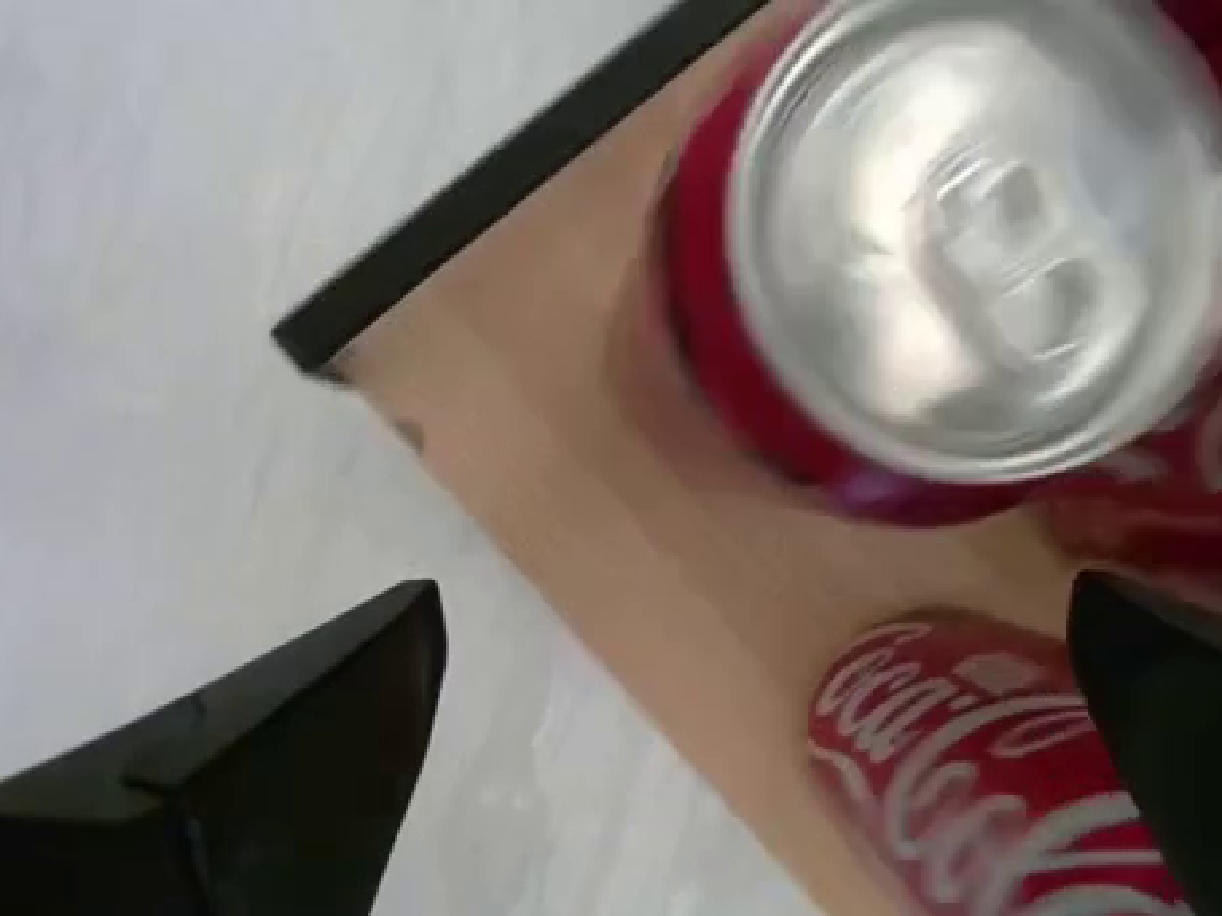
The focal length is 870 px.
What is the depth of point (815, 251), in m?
0.087
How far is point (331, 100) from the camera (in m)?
0.339
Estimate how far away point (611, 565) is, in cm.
20.8
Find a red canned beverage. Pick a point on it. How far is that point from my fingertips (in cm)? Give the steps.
Where the fingertips would meet: pixel (762, 631), depth ~ 10.9 cm
Red canned beverage: pixel (938, 202), depth ~ 8.8 cm
Ahead = object depth - fingertip depth = 8.8 - 10.9 = -2.1 cm
Right of the fingertips ~ 1.6 cm
Down from the fingertips ~ -4.7 cm
Straight-line distance = sqrt(ahead**2 + right**2 + down**2) = sqrt((-2.1)**2 + 1.6**2 + (-4.7)**2) = 5.4 cm
